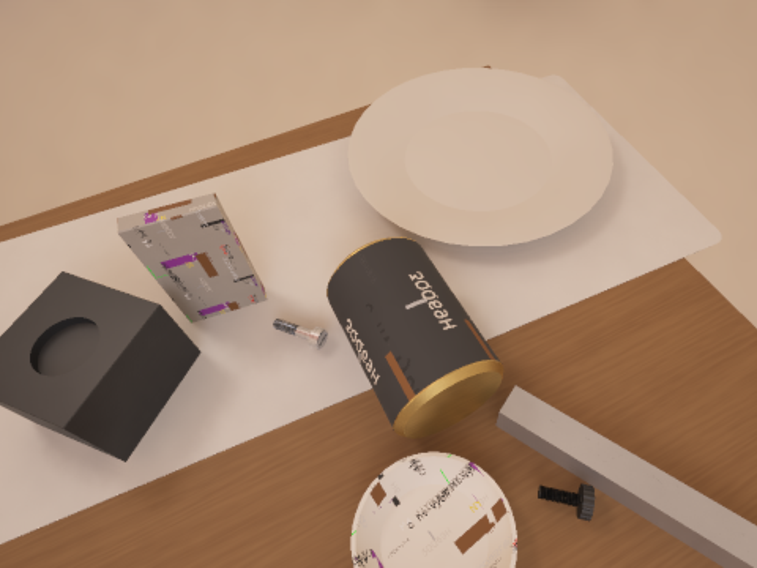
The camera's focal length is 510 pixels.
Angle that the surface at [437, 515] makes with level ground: 0 degrees
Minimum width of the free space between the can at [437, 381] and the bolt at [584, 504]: 2.2 in
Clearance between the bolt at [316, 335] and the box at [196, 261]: 1.0 in
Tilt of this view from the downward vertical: 35 degrees
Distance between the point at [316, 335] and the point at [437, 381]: 4.7 in
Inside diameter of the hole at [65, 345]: 1.5 in
